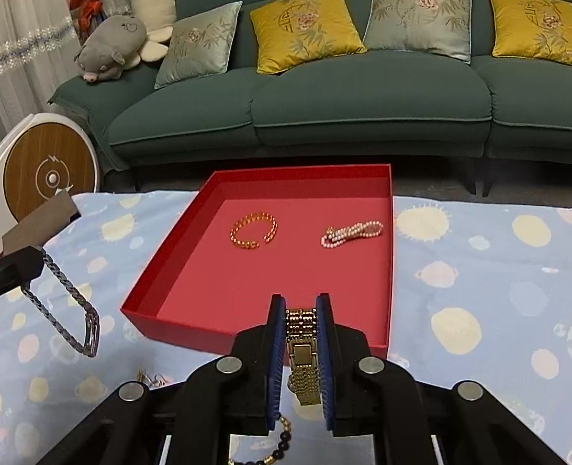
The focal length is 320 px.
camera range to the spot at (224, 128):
0.98 metres
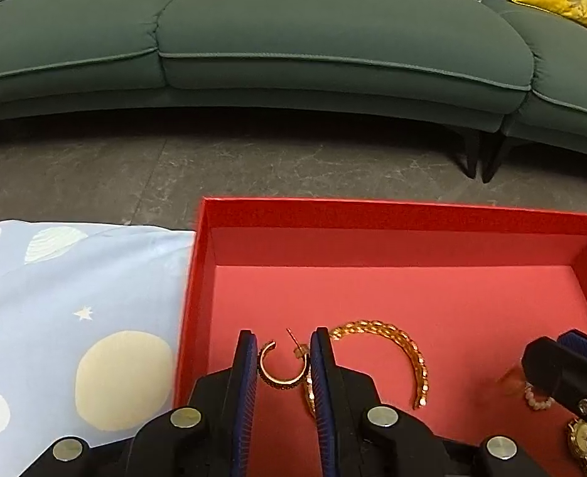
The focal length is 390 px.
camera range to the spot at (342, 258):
0.20 metres
